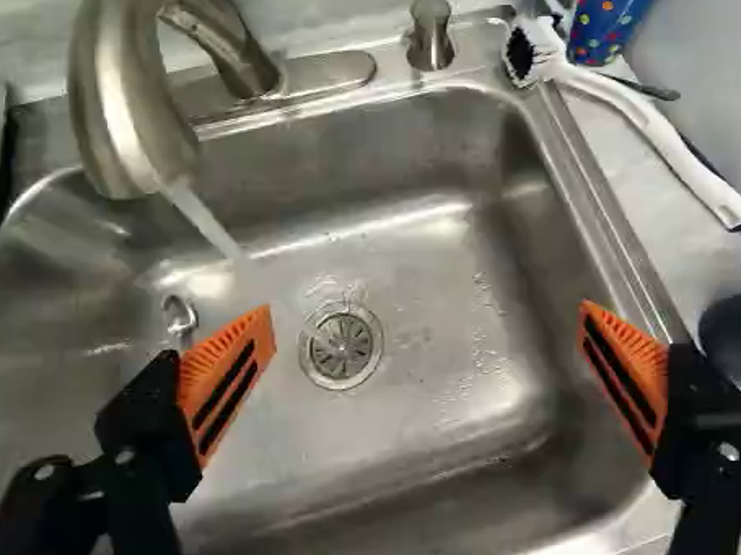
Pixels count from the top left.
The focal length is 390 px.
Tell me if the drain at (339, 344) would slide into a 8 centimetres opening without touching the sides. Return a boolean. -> false
